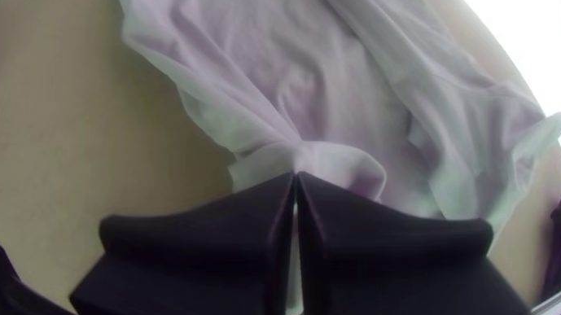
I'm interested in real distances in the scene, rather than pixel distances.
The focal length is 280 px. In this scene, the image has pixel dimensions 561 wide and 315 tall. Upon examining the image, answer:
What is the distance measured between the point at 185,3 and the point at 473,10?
1.465ft

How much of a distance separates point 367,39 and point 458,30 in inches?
7.30

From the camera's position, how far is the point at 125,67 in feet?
0.666

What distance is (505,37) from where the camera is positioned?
34.3 centimetres

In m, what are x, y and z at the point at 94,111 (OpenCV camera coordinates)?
(-0.150, -0.029, 0.187)

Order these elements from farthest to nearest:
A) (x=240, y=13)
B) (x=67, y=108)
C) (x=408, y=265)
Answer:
(x=240, y=13) > (x=67, y=108) > (x=408, y=265)

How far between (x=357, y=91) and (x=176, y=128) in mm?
156

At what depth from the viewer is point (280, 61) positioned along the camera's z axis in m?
0.229

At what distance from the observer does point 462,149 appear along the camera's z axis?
193mm

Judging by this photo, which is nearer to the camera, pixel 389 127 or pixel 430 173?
pixel 430 173

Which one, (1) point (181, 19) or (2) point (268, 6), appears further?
(2) point (268, 6)

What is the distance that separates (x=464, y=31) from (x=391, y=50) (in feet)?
0.635

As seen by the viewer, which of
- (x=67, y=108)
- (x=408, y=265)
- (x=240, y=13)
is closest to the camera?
(x=408, y=265)

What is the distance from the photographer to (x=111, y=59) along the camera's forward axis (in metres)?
0.202

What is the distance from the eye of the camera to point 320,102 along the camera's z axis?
225mm

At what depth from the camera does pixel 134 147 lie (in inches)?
7.37

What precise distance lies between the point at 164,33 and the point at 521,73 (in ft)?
1.659

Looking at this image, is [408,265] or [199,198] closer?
[408,265]

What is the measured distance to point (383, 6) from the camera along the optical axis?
269mm

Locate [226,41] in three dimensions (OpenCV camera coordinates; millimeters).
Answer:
(-48, -99, 226)

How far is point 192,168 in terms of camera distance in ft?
0.630

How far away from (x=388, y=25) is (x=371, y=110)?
0.284 feet

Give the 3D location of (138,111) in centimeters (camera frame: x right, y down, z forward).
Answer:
(-11.0, -3.1, 19.5)
